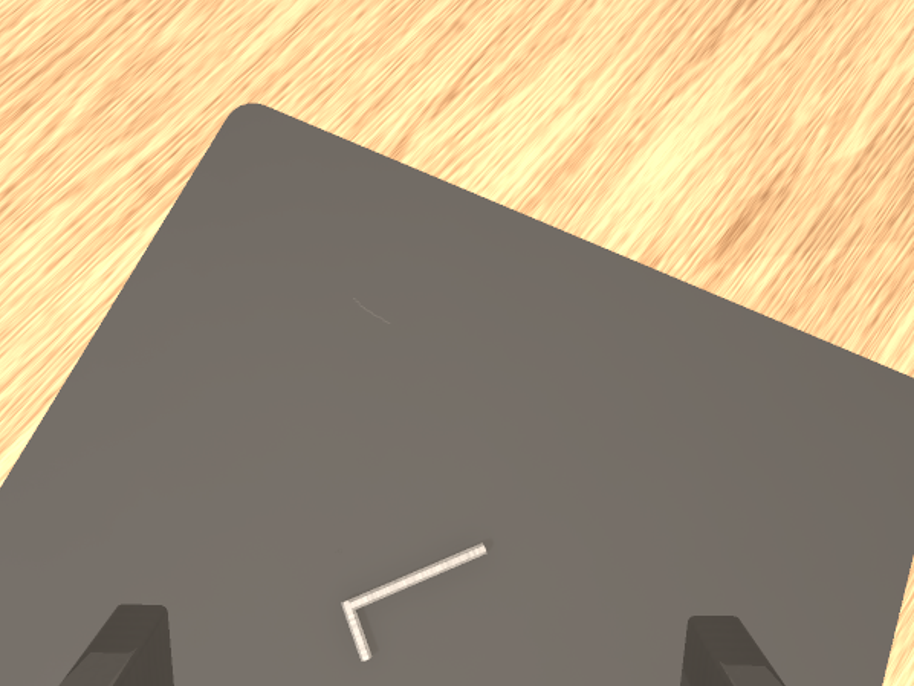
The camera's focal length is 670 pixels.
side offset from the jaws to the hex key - 1.3 centimetres to the left
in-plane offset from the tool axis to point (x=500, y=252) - 3.2 centimetres to the right / 4.0 centimetres up
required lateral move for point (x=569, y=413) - Right
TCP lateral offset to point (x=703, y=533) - 11.5 centimetres to the right
